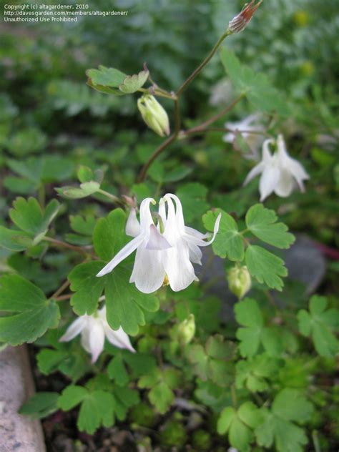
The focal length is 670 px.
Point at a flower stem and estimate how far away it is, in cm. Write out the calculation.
Location: (178, 111)
Opposite edges: (139, 182), (229, 32)
Size in pixels = sqrt((229 - 139)^2 + (182 - 32)^2) = 175 px
Physical size ≈ 8.0 cm
Depth = focal length * physical size / size in pixels = 670 * 8.0 / 175 = 30.6 cm
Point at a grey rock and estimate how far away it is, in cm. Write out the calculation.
Location: (295, 262)
Opposite edges: (203, 282), (325, 260)
Size in pixels = sqrt((325 - 203)^2 + (282 - 260)^2) = 124 px
Physical size ≈ 7.3 cm
Depth = focal length * physical size / size in pixels = 670 * 7.3 / 124 = 39.4 cm
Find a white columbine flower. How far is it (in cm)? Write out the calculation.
Location: (162, 247)
Opposite edges: (138, 288), (181, 205)
Size in pixels = sqrt((181 - 138)^2 + (288 - 205)^2) = 93 px
Physical size ≈ 3.4 cm
Depth = focal length * physical size / size in pixels = 670 * 3.4 / 93 = 24.5 cm
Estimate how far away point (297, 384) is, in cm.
32.3
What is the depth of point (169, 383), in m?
0.309
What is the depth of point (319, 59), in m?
0.520
